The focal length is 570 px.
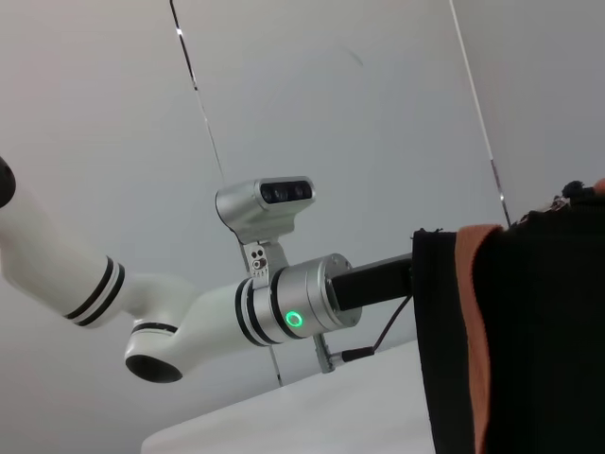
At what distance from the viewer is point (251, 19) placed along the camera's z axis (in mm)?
792

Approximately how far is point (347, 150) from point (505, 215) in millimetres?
261

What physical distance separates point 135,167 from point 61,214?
0.367 feet

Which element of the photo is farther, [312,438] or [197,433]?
[197,433]

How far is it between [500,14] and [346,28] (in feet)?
0.68

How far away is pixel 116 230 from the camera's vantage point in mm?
771

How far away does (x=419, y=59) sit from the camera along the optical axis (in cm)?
82.9

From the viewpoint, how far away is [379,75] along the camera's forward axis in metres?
0.82

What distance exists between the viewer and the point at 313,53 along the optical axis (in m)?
0.81

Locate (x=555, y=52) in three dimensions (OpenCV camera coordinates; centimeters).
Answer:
(30.3, -21.6, 71.1)

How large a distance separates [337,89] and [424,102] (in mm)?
129

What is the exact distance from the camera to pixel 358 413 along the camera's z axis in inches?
25.54

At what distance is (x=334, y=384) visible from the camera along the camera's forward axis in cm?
76.3

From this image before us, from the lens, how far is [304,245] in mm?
814

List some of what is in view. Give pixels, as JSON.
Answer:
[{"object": "bag", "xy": [539, 331]}]

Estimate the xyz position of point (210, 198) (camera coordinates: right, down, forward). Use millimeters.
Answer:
(-136, -42, 790)

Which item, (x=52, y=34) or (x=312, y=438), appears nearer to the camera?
(x=312, y=438)
